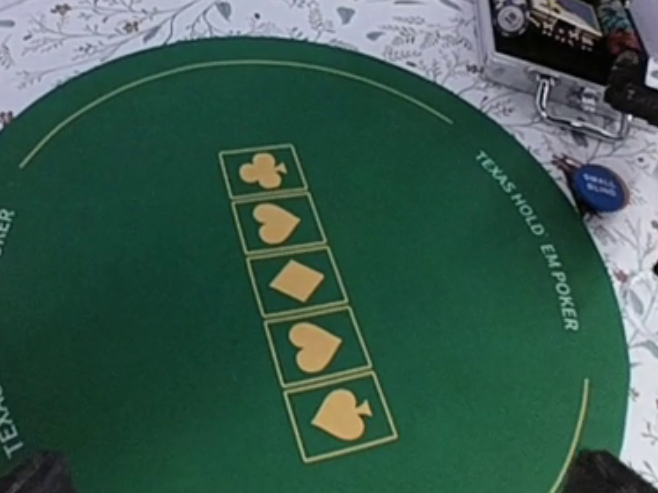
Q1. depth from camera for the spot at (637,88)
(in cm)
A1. 31.6

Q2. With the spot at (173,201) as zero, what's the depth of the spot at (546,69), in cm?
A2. 12.0

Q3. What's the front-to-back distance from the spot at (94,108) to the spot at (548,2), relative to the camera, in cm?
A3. 17.9

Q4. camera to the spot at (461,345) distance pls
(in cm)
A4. 37.1

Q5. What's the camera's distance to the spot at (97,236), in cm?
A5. 36.3

